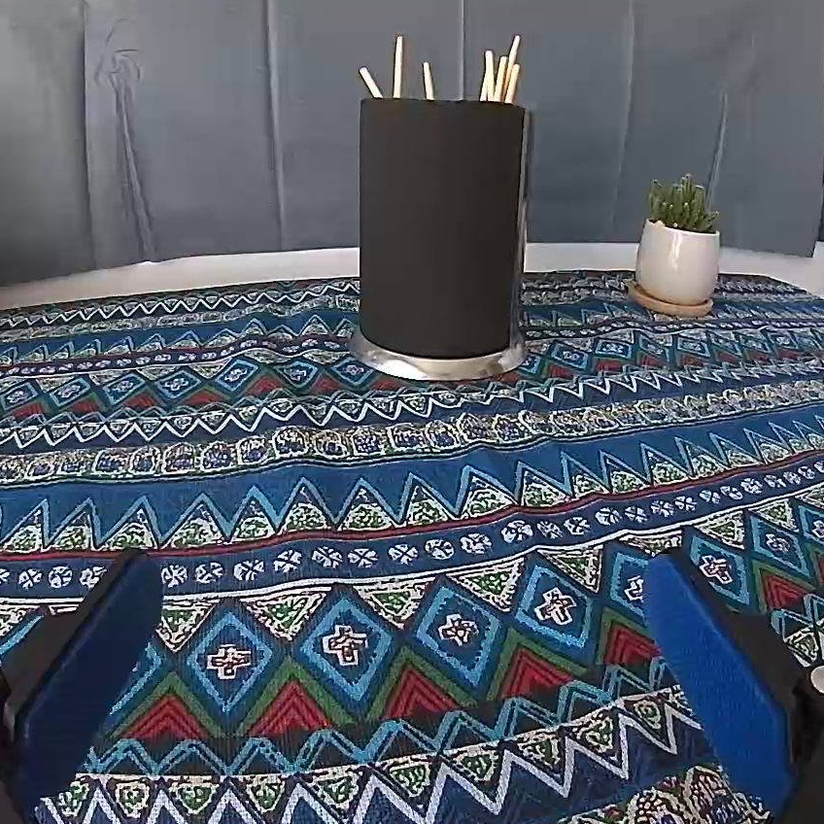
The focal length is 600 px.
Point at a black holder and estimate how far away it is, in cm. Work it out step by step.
Position in the image: (444, 240)
Opposite edges: (360, 236), (523, 243)
Span in pixels = sqrt((523 - 360)^2 + (243 - 236)^2) = 163 px
True span: about 9.8 cm
Distance = focal length * true span / span in pixels = 600 * 9.8 / 163 = 36.1 cm
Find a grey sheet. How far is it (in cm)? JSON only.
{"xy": [383, 15], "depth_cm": 53.1}
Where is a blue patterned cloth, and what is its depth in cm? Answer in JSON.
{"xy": [305, 489], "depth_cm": 24.8}
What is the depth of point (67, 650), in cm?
7.2
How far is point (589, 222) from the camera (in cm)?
67.5
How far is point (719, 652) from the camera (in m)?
0.08
